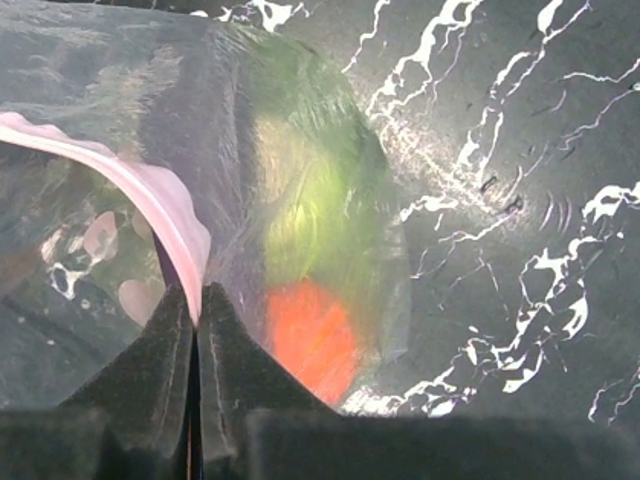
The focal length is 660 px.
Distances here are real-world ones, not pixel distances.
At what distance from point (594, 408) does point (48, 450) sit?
19.13 inches

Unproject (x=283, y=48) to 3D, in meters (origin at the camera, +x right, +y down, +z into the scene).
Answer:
(-0.024, -0.125, 0.428)

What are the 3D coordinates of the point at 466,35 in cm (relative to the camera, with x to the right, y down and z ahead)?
(9.2, -13.1, 44.1)

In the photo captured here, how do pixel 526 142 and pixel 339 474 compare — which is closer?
pixel 339 474

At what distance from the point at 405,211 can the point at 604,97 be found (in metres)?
0.142

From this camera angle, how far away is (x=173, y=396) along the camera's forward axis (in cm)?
8.4

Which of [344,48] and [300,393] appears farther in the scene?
[344,48]

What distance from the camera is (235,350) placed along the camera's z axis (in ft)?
0.336

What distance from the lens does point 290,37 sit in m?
0.435

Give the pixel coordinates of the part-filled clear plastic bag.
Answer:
(14, 248)

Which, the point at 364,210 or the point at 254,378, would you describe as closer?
the point at 254,378

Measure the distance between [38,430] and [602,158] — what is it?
0.466 meters

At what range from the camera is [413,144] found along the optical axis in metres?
0.446

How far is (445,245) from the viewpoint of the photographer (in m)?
0.454

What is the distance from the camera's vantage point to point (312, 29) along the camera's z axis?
435mm

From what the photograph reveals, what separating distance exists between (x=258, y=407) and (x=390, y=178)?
37.3 centimetres

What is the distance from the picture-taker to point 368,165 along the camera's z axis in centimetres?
44.1

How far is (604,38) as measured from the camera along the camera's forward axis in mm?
446
